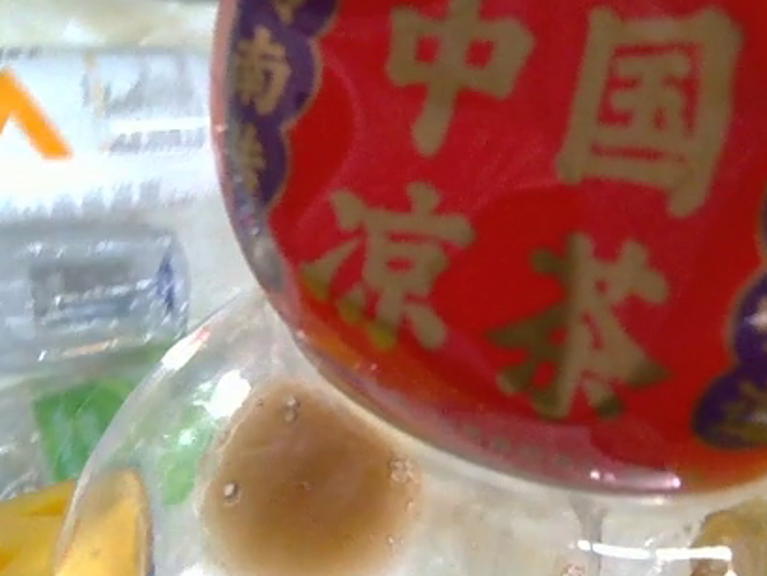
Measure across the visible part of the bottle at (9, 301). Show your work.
Real size ≈ 5.5 cm
Opposite edges: (4, 227), (14, 371)
Size in pixels = √((14 - 4)² + (371 - 227)²) = 144 px
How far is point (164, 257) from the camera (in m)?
0.302
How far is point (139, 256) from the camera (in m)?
0.298
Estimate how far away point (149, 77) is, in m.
0.276
